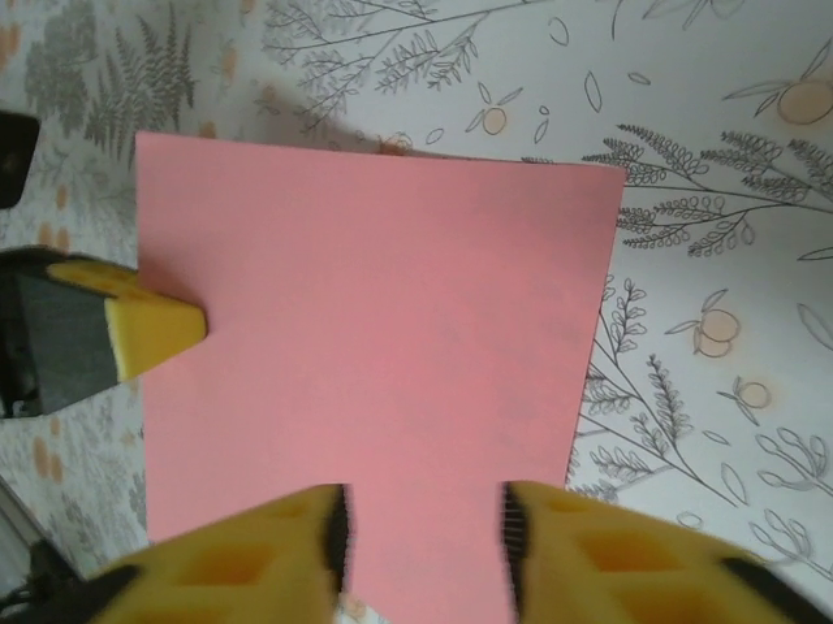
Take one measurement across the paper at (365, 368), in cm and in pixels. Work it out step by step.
True size ~ 18.7 cm
Opposite edges: (350, 576), (381, 156)
Size in pixels = sqrt((381 - 350)**2 + (576 - 156)**2) = 421 px
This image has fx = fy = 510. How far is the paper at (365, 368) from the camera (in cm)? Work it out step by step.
Distance = focal length * true size / size in pixels = 510 * 18.7 / 421 = 22.7 cm
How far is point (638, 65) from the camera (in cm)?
15.0
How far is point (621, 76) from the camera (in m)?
0.153
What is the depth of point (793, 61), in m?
0.128
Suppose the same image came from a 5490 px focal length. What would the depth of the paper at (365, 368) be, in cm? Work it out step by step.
Distance = focal length * true size / size in pixels = 5490 * 18.7 / 421 = 243.9 cm
